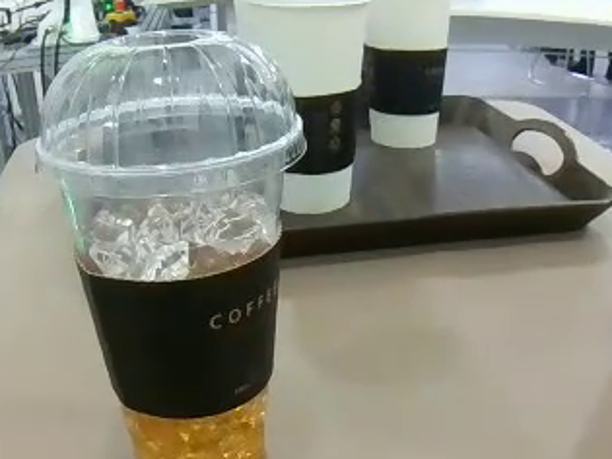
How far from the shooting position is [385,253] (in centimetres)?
47.1

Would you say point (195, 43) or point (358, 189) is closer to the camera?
point (195, 43)

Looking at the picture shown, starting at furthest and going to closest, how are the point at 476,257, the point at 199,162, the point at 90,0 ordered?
the point at 90,0
the point at 476,257
the point at 199,162

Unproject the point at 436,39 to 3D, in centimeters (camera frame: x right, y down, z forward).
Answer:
(11.5, -16.8, 60.1)

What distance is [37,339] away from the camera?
378mm

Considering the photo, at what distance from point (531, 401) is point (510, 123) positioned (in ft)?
1.291

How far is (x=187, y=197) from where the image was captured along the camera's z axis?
0.204 metres

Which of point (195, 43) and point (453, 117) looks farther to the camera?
point (453, 117)

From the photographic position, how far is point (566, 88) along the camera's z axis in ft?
15.451

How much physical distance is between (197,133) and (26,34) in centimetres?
241.8

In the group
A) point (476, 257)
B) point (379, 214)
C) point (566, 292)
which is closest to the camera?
point (566, 292)

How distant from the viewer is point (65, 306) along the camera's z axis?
1.353 feet

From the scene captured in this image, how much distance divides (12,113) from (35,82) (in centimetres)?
13.6

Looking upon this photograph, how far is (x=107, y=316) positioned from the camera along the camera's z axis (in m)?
0.232

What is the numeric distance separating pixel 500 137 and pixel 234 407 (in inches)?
19.33

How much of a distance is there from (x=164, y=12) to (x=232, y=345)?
7.081 feet

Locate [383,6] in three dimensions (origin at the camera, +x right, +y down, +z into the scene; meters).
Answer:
(0.067, -0.191, 0.582)

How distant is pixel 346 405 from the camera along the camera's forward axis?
329 millimetres

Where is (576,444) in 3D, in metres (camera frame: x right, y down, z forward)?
(0.126, 0.096, 0.298)

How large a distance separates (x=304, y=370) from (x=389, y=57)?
0.344 meters

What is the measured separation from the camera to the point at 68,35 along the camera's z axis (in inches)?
84.64

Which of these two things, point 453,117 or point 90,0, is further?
point 90,0

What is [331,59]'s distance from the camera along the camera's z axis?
17.75 inches
